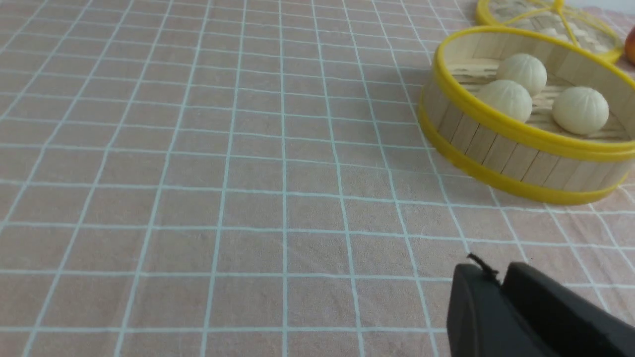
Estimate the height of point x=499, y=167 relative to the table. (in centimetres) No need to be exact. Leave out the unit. 2
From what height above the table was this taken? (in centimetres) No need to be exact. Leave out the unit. 26
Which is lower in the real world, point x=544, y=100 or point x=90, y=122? point x=90, y=122
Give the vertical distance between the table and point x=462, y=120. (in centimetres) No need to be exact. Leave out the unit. 4
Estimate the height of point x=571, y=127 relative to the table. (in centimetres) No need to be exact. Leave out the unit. 3
